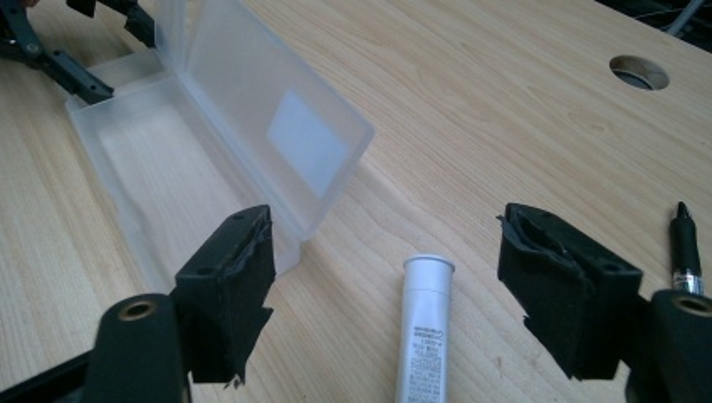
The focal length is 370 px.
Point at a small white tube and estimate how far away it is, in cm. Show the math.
Position in the image: (425, 334)
Endpoints: (401, 328), (446, 331)
Span in the image = √((446 − 401)² + (331 − 328)²) = 45 px
Actual span ≈ 2.0 cm
Distance = focal length × actual span ÷ span in the image = 370 × 2.0 ÷ 45 = 16.4 cm
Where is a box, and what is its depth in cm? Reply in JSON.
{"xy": [158, 158], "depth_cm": 24.1}
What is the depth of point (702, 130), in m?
0.281
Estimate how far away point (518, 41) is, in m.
0.341
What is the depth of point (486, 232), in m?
0.221
